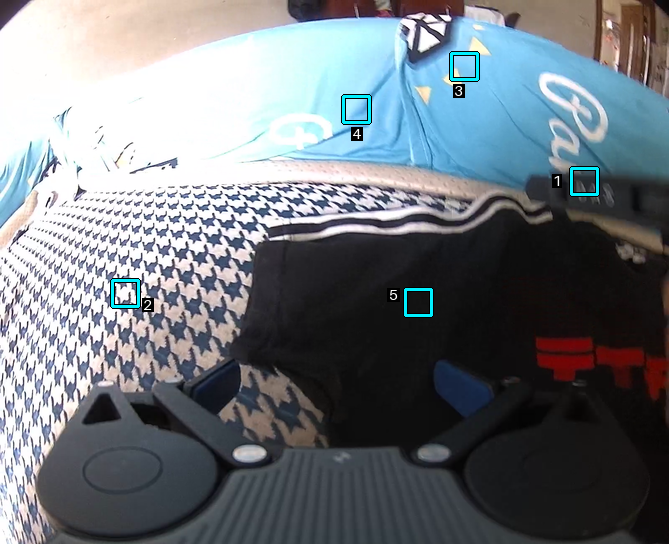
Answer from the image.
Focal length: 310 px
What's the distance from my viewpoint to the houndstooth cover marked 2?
22.5 cm
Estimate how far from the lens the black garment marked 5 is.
18.1 cm
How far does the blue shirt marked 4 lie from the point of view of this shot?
27.6 cm
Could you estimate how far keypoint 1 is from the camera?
11.0 cm
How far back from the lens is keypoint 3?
22.3 cm
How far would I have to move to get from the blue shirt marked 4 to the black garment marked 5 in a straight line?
21.3 cm
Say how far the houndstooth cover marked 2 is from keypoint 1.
33.2 cm
